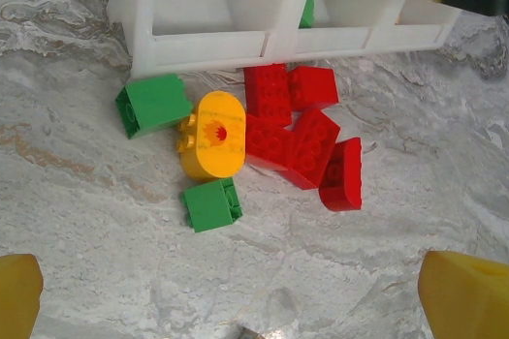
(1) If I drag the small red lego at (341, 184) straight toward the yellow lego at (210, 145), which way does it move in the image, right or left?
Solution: left
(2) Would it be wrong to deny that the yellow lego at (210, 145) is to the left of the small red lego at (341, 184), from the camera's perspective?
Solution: yes
